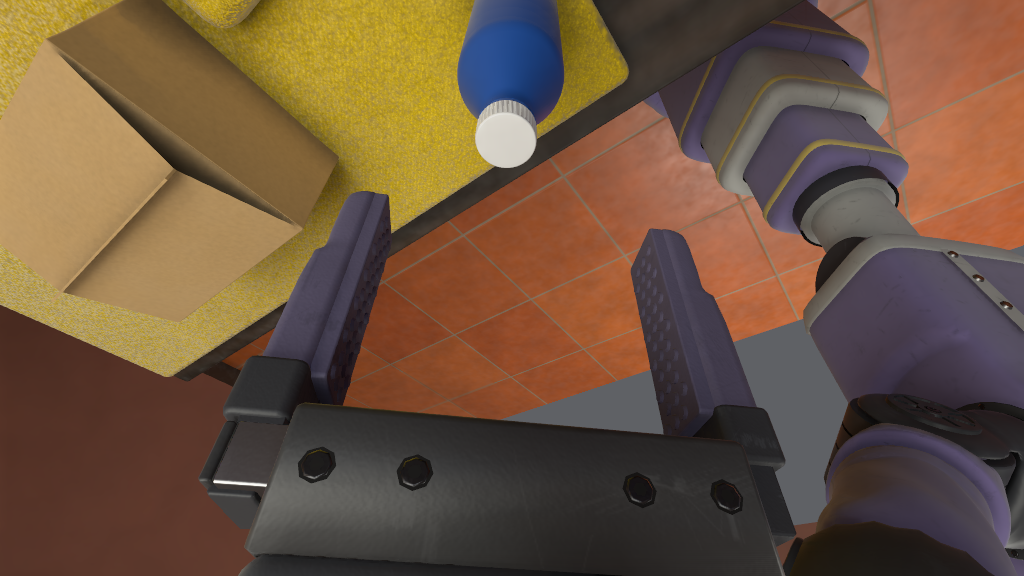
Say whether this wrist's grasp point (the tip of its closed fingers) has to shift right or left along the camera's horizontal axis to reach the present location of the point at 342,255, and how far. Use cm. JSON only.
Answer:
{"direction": "left", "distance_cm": 3.9}

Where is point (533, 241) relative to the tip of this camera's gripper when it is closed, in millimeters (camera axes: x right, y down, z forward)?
(81, -164, 1670)

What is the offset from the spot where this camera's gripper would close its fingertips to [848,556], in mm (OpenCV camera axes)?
(118, 111, 37)

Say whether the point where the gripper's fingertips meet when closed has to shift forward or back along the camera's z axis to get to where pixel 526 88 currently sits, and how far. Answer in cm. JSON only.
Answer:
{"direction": "forward", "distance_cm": 15.9}

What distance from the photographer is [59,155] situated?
0.40 m

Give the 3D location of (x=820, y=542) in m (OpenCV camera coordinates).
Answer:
(0.119, 0.098, 0.180)

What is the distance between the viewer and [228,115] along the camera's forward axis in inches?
17.52

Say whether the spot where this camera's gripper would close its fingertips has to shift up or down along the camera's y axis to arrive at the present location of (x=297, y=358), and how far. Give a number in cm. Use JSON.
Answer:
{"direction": "down", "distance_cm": 2.7}

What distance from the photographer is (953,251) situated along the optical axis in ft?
1.56

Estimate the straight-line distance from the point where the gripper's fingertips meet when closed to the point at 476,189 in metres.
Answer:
0.50

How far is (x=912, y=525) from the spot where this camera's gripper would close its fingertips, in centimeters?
22.7

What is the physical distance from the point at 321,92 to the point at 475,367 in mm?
2053

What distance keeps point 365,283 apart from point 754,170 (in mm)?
810

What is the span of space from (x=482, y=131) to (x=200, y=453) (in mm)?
2605

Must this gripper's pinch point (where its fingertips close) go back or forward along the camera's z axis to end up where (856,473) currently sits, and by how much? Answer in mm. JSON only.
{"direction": "forward", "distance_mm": 142}

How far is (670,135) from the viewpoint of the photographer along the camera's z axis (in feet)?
4.79

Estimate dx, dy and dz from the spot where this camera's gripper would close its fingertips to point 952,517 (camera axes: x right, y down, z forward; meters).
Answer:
(0.197, 0.118, 0.081)

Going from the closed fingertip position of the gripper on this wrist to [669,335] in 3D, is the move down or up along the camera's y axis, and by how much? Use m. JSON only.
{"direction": "down", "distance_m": 0.026}

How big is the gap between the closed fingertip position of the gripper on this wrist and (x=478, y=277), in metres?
1.83

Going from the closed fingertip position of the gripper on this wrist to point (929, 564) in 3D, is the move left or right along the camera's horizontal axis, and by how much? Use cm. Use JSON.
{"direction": "right", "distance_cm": 13.7}
